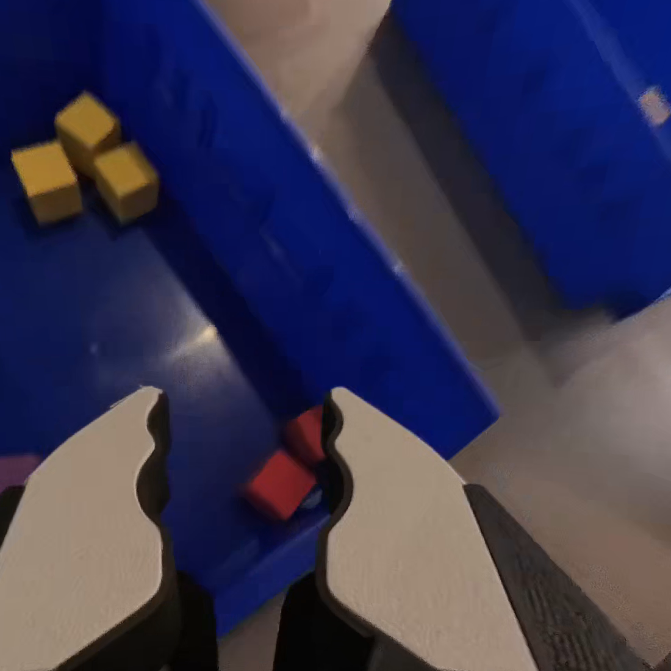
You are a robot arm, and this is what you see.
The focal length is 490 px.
The surface at (128, 606) sits 5.9 centimetres from the camera.
The actual distance between the surface at (195, 394) and the surface at (83, 50) is close to 18.9 centimetres.
In the depth comparison of the surface at (195, 394) and the surface at (479, 82), the closer one is the surface at (195, 394).
The distance between the lens and the surface at (83, 50) is 27.1 centimetres.
The camera is separated from the surface at (233, 346) by 27.6 centimetres.
The estimated depth of the surface at (457, 104) from the camera is 40.3 centimetres.
From where the picture was taken, the surface at (542, 662) is about 6.2 centimetres away.
The actual distance between the surface at (233, 346) and the surface at (457, 104) is close to 24.6 centimetres.
